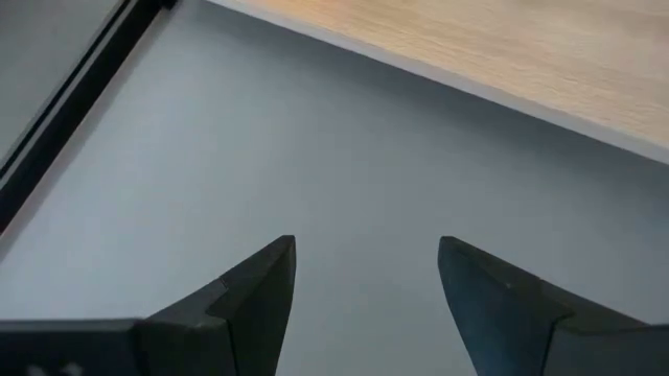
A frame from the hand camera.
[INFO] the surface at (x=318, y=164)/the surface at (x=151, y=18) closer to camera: surface at (x=318, y=164)
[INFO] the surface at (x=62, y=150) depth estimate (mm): 278
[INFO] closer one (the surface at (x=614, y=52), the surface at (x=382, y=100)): surface at (x=614, y=52)
